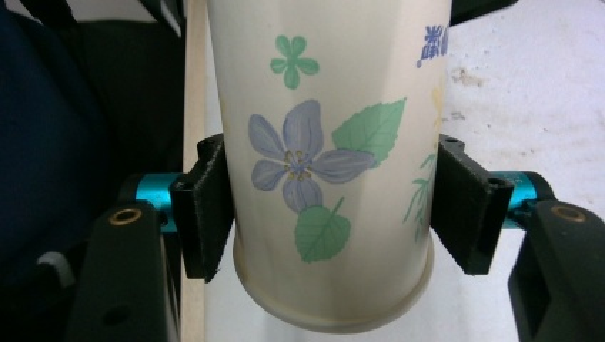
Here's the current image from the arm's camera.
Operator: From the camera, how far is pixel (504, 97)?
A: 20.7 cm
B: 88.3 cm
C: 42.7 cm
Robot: A
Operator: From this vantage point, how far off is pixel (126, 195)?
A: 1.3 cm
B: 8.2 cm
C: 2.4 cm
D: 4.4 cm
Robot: B
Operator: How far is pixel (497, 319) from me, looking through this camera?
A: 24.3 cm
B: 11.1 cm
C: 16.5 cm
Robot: C
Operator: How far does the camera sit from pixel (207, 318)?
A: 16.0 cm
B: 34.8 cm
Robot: A
